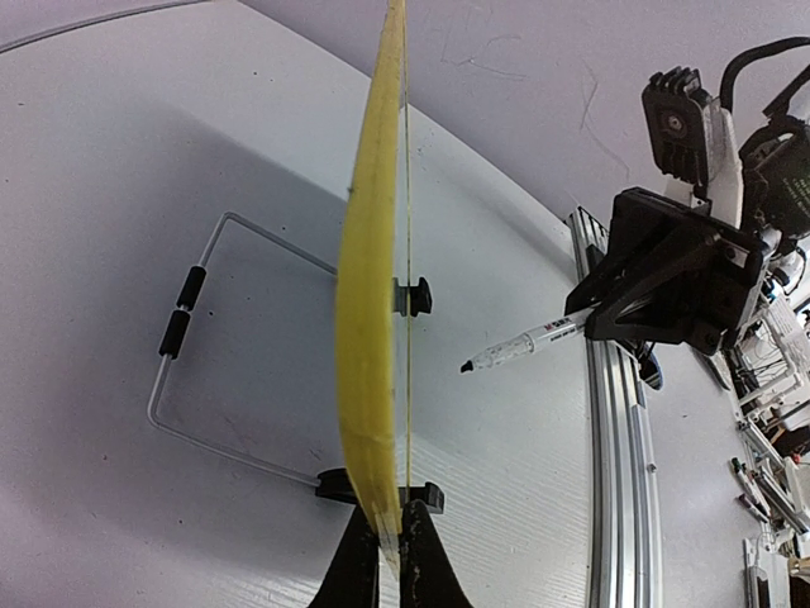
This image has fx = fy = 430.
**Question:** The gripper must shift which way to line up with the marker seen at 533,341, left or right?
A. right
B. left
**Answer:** A.

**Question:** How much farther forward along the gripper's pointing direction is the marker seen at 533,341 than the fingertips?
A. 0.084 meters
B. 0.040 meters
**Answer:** A.

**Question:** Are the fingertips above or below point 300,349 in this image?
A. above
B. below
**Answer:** B.

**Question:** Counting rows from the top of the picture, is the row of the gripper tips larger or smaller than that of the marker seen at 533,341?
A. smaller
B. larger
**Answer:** B.

